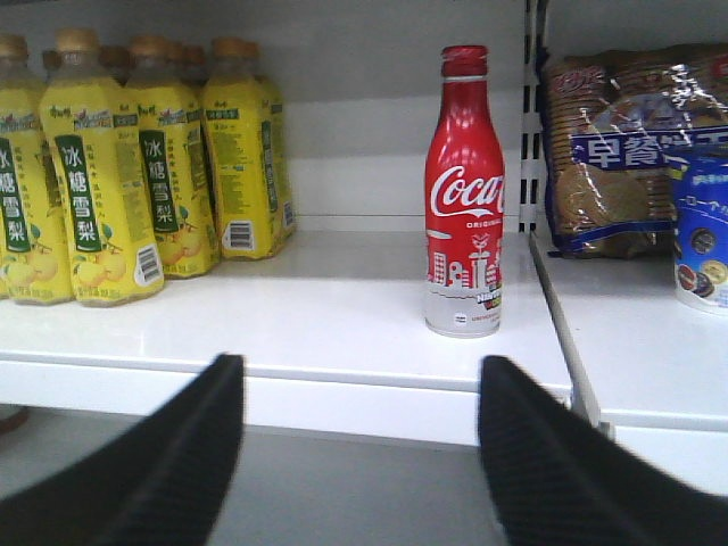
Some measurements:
<question>Depth to the spot at (x=234, y=385), please. Use centimetres.</question>
<answer>10.6 centimeters.</answer>
<question>What is the depth value of the spot at (x=617, y=140) in centimetres?</question>
<answer>50.2 centimeters.</answer>
<question>I need to know: is the shelf at (x=340, y=307) over 90 centimeters from the camera? (Y/N)</question>
<answer>N.</answer>
<question>Give an estimate of the distance between the coke at (x=463, y=193) and the shelf at (x=340, y=307). Use centimetres.</question>
<answer>13.3 centimeters.</answer>
<question>Farther one, the spot at (x=604, y=420) or the coke at (x=463, y=193)?</question>
<answer>The coke at (x=463, y=193).</answer>
<question>Which of these is closer to the viewer: the spot at (x=470, y=304) or the spot at (x=216, y=29)?</question>
<answer>The spot at (x=470, y=304).</answer>
